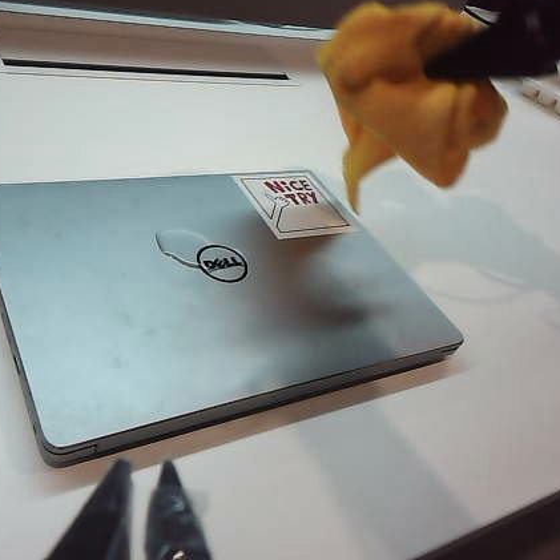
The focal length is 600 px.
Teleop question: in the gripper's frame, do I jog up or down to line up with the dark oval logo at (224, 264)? Move down.
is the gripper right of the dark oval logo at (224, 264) No.
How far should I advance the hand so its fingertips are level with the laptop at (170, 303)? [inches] About 10.7 inches, forward only.
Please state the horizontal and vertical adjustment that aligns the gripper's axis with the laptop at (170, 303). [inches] The gripper should go 0.6 inches to the left and 6.1 inches down.
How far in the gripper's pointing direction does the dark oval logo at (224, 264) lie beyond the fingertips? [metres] Estimated 0.324 metres.
